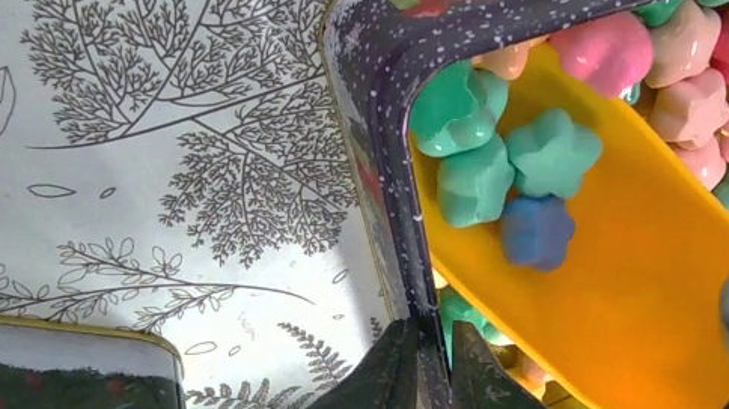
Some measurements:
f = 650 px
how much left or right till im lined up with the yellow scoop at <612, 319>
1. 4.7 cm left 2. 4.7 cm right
2.
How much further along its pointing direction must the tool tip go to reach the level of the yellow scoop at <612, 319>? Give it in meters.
0.016 m
